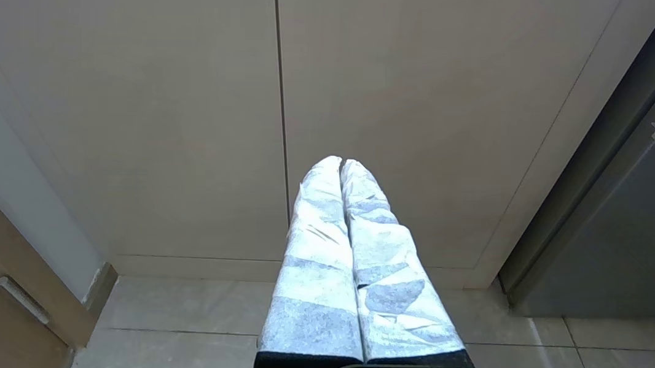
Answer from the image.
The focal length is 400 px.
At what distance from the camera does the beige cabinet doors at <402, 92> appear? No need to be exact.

About 65 centimeters

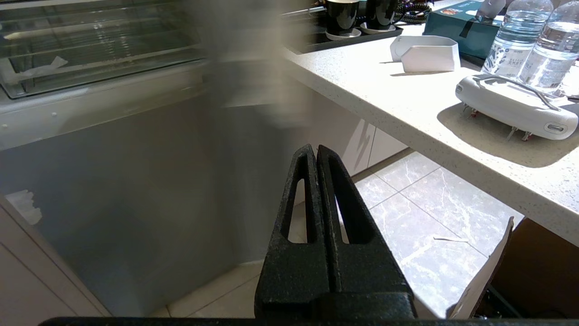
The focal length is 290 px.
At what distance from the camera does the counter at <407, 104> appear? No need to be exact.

About 60 centimeters

